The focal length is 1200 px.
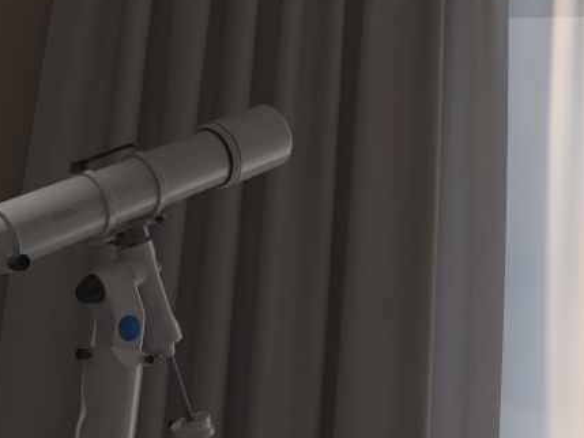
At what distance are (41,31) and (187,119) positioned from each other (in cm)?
45

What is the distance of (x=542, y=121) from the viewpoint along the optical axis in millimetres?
2775

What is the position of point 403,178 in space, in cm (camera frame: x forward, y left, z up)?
(262, -24, 9)

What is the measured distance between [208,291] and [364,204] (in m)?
0.37

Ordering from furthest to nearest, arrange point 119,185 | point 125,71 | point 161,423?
point 125,71 → point 161,423 → point 119,185

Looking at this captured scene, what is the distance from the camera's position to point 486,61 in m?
2.73

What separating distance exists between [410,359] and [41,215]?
941 millimetres

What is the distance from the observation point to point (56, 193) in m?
1.87

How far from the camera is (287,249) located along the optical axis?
2.58 metres

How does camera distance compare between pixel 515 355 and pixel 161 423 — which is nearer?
pixel 161 423

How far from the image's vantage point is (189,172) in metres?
2.03

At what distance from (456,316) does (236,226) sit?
0.51 metres

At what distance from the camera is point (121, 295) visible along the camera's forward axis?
6.37 feet

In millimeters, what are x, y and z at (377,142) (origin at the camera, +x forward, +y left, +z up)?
(2613, -187, 168)

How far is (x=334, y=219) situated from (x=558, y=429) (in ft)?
2.19

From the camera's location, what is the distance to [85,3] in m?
2.71

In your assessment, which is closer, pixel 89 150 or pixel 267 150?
pixel 267 150

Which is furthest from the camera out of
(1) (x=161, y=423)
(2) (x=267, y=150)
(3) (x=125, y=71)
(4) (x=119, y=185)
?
(3) (x=125, y=71)

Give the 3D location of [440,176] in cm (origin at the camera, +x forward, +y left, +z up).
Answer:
(271, -34, 10)

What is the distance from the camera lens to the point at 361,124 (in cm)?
262

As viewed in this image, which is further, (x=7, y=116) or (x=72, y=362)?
(x=7, y=116)

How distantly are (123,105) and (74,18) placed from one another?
26 centimetres

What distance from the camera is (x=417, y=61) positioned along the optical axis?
2698 millimetres
